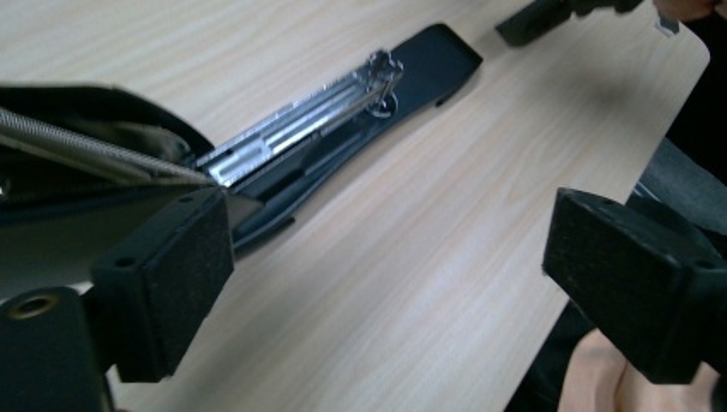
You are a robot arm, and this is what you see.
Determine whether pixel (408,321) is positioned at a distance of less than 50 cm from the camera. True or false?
true
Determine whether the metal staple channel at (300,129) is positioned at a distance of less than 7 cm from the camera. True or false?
false
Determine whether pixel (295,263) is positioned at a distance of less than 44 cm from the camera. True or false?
true
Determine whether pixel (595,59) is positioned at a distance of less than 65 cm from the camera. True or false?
true
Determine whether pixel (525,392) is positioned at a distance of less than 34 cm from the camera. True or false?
true
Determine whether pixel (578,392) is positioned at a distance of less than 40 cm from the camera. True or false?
true
